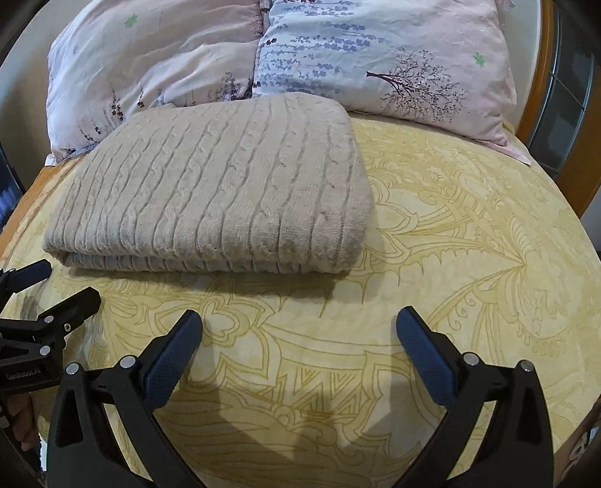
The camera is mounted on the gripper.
Depth ordering question: the spot at 421,194 in front of the spot at 277,243 relative to the camera?
A. Yes B. No
B.
From where this photo was taken, how far away is the spot at 464,218?
A. 105 millimetres B. 147 millimetres
B.
camera to the spot at 434,351 distance pls
A. 171 millimetres B. 109 millimetres C. 69 millimetres
C.
what depth is the spot at 179,355 at
A. 50 millimetres B. 77 millimetres
B.
Estimate the distance that separates the spot at 421,194 and the spot at 277,243.
A. 41 millimetres B. 230 millimetres C. 73 millimetres D. 130 millimetres
D.
the spot at 346,351 further than 200 millimetres from cam
A. No B. Yes
A.
please estimate depth for the spot at 241,208
A. 184 millimetres B. 101 millimetres C. 56 millimetres D. 333 millimetres
B.
If I drew a straight line from the spot at 241,208 to the spot at 179,355, how long would it be?
A. 116 millimetres B. 69 millimetres C. 40 millimetres D. 197 millimetres
B.
